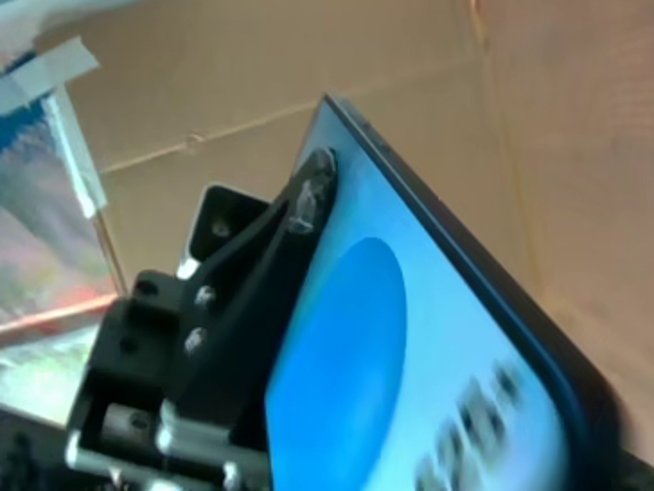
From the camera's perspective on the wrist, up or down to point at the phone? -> up
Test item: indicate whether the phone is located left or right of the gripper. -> right
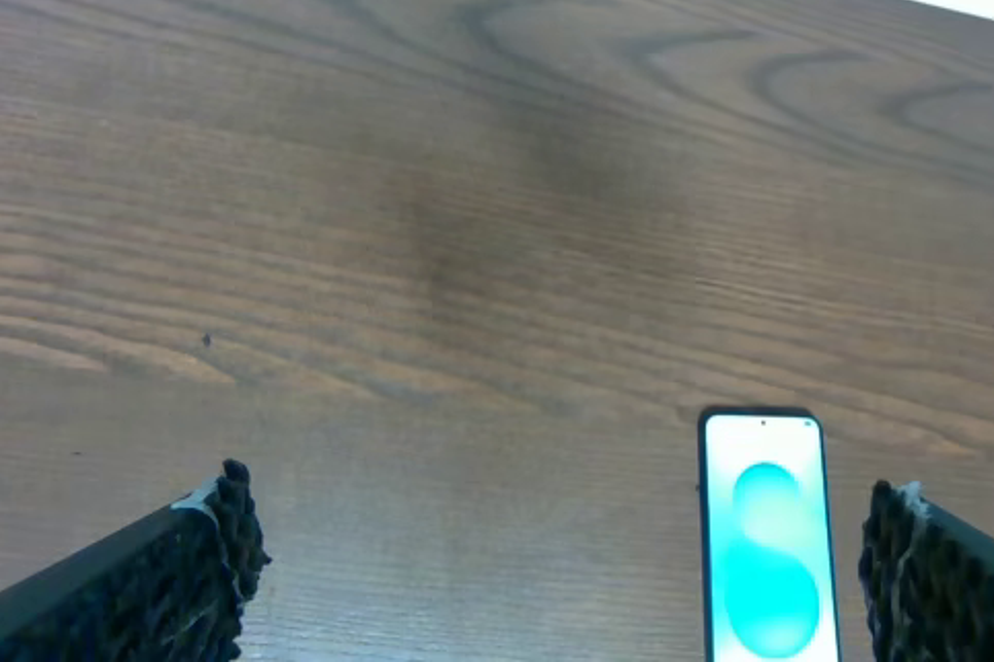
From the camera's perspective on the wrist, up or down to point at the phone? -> down
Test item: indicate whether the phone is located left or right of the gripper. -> right
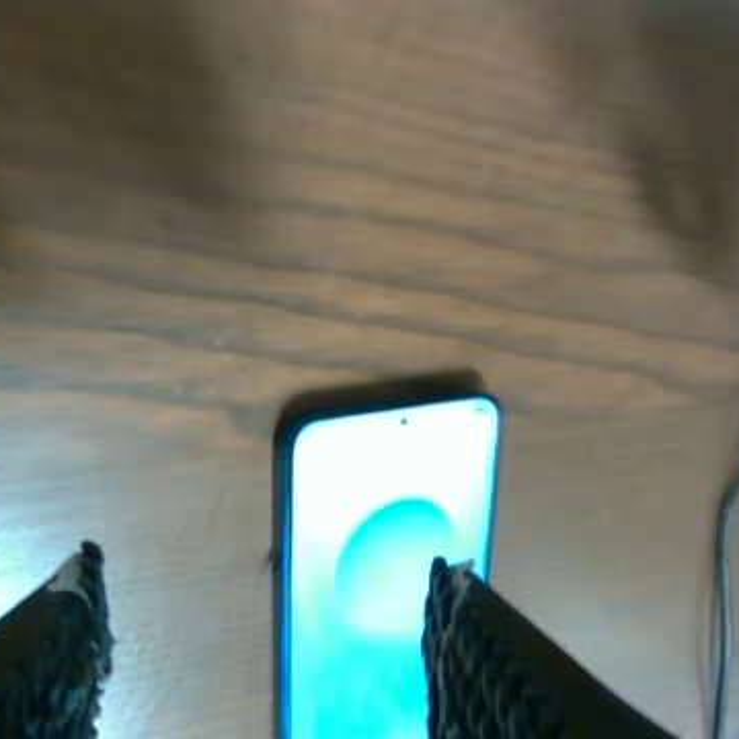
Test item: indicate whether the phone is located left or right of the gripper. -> right
